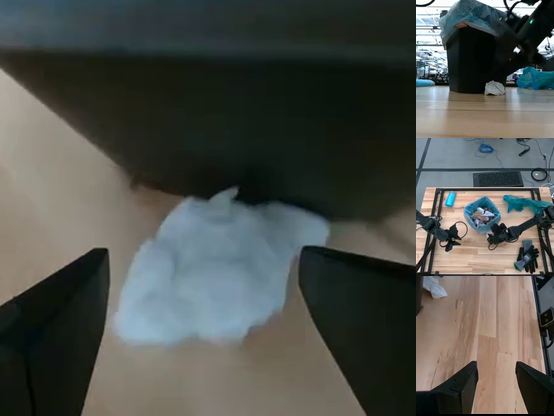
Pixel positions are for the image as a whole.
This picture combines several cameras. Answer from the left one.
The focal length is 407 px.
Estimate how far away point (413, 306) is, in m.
0.067
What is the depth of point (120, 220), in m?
0.176
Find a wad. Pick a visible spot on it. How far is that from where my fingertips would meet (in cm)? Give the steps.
Where the fingertips would meet: pixel (206, 262), depth ~ 10.9 cm
Wad: pixel (217, 275), depth ~ 13.2 cm
Forward = object depth - fingertip depth = 13.2 - 10.9 = 2.3 cm
Right of the fingertips ~ 0.6 cm
Down from the fingertips ~ 0.9 cm
Total distance = sqrt(forward**2 + right**2 + down**2) = sqrt(2.3**2 + 0.6**2 + 0.9**2) = 2.5 cm
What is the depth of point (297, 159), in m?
0.106
